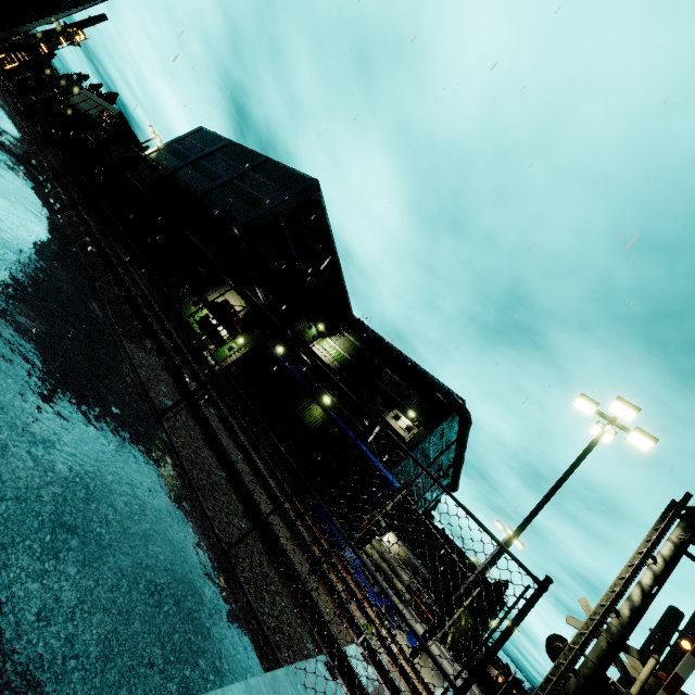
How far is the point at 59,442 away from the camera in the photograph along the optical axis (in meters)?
2.65

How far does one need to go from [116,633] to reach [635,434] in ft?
46.7

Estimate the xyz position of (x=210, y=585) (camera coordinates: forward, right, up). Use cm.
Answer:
(299, -118, -205)

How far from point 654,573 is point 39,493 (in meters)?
13.6

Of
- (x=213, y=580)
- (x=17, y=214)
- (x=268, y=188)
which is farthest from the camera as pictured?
(x=268, y=188)

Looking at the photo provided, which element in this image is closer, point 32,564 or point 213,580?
point 32,564

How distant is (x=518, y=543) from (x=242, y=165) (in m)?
40.6

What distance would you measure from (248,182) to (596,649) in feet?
114

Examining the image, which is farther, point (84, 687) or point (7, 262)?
point (7, 262)

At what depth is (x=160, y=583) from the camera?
8.13 ft

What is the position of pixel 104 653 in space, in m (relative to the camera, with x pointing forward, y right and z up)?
(1.88, -1.31, -1.65)

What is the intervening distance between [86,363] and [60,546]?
2468 mm

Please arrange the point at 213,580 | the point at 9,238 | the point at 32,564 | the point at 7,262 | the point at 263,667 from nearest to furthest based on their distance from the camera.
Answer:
1. the point at 32,564
2. the point at 263,667
3. the point at 213,580
4. the point at 7,262
5. the point at 9,238

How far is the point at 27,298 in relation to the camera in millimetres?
4223

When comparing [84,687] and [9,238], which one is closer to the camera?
[84,687]

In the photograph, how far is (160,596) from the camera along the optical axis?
2.40 metres

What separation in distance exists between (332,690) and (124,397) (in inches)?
150

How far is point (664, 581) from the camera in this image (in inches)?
367

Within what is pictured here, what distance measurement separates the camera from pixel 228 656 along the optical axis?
2.54m

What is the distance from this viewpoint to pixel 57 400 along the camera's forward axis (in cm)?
299

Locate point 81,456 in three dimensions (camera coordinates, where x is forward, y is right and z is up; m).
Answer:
(2.75, -2.10, -0.86)

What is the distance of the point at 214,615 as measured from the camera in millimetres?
2742

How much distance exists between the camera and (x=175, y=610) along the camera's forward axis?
2.40 metres
